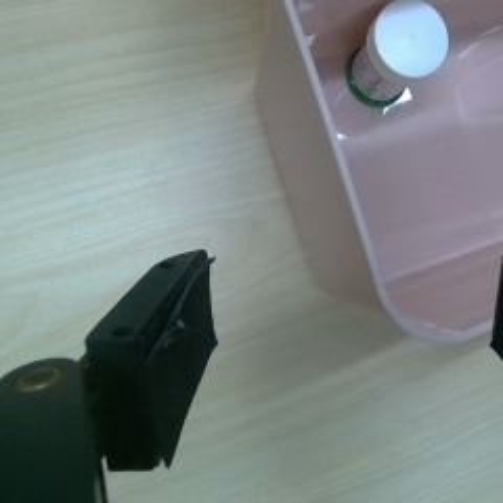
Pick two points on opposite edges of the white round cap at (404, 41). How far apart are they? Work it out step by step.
Actual span ≈ 4.1 cm
Edges: (367, 41), (447, 41)
Apparent span = 447 - 367 = 80 px
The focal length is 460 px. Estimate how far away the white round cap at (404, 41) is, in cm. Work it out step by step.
Distance from the camera = focal length × actual span / apparent span = 460 × 4.1 / 80 = 23.6 cm
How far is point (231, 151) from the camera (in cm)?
26.3
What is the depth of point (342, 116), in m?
0.276
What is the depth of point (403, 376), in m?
0.285
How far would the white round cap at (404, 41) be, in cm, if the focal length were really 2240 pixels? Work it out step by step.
Distance from the camera = focal length × actual span / apparent span = 2240 × 4.1 / 80 = 114.8 cm
